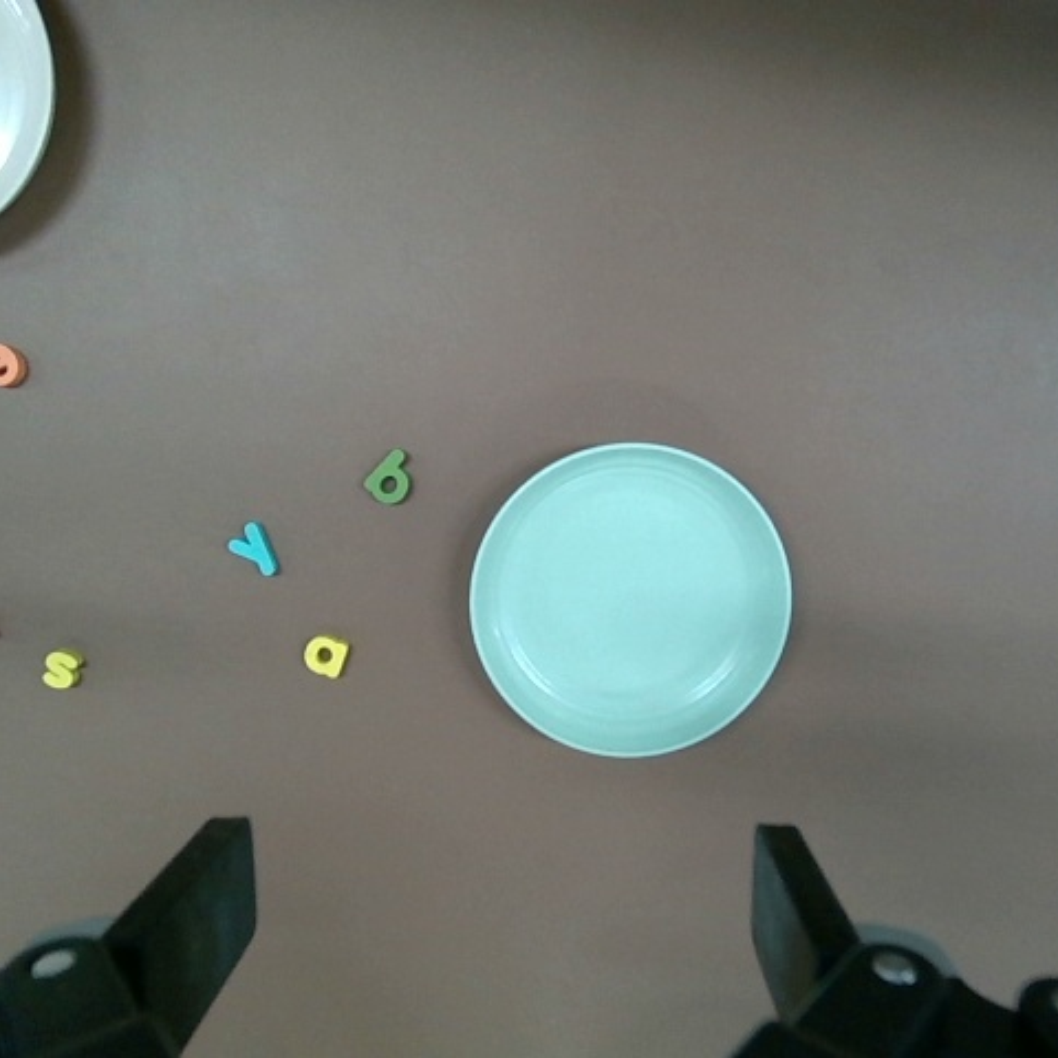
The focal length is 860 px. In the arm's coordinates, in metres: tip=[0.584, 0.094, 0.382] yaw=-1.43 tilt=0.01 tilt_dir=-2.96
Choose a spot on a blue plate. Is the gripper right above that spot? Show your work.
Blue plate: pixel (633, 578)
Going straight down, the gripper lands at: (544, 554)
Offset right in the picture ≈ 0.057 m
Offset up in the picture ≈ -0.017 m
Picture right, in the arm's axes = (cos(yaw), sin(yaw)) = (cos(-1.43), sin(-1.43)) = (0.140, -0.990)
Picture up, in the arm's axes = (-sin(yaw), cos(yaw)) = (0.990, 0.140)
Move = offset right · picture right + offset up · picture up = 0.057 · (0.140, -0.990) + (-0.017) · (0.990, 0.140) = (-0.009, -0.059) m
New position = tip + move = (0.584, 0.094) + (-0.009, -0.059) = (0.575, 0.035) m
Distance to move = √((-0.009)² + (-0.059)²) = 0.060 m
Lined up (within 0.02 m)? 0.060 ≥ 0.02, so no
